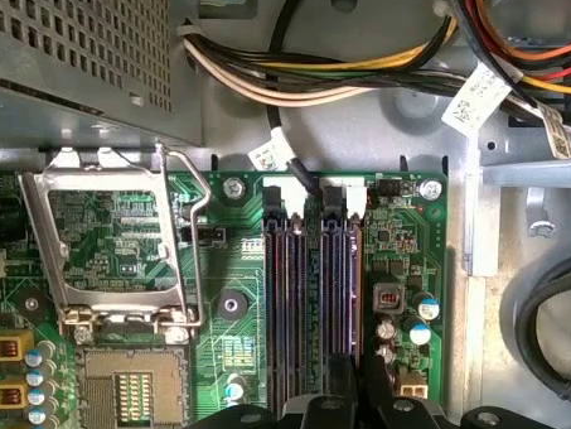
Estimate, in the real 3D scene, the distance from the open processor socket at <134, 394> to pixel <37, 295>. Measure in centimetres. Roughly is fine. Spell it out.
Five centimetres

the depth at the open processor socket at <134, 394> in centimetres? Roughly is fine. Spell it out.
Nineteen centimetres

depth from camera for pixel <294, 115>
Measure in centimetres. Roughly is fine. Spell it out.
Nineteen centimetres

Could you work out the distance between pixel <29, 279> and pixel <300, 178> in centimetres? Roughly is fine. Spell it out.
Eleven centimetres

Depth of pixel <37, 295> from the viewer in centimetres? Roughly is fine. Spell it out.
Nineteen centimetres

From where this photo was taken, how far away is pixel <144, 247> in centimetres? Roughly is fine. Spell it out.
Nineteen centimetres

